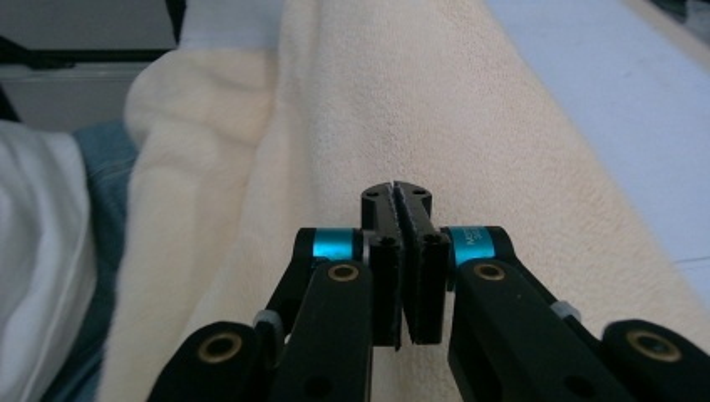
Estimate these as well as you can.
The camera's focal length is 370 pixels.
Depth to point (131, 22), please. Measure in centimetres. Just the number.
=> 133.2
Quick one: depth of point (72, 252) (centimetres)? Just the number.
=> 25.2
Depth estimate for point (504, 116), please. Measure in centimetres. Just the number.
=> 19.1
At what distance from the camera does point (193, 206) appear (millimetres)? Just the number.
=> 214
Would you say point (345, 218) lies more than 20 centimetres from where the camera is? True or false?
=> false
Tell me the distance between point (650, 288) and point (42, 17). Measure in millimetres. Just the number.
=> 1830
